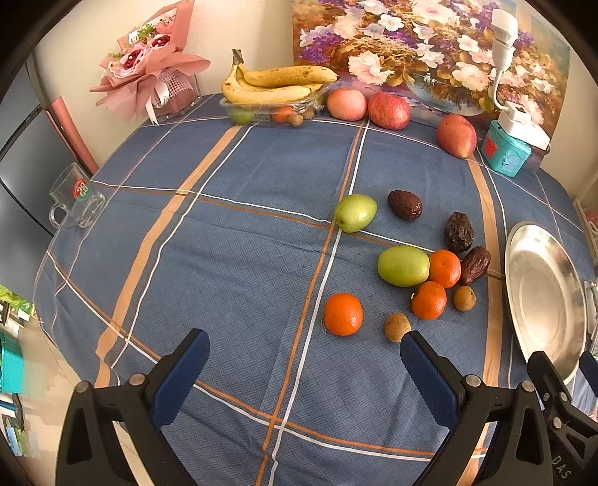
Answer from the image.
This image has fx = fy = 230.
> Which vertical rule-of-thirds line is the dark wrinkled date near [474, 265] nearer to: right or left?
right
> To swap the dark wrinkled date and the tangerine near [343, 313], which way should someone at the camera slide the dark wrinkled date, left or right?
left
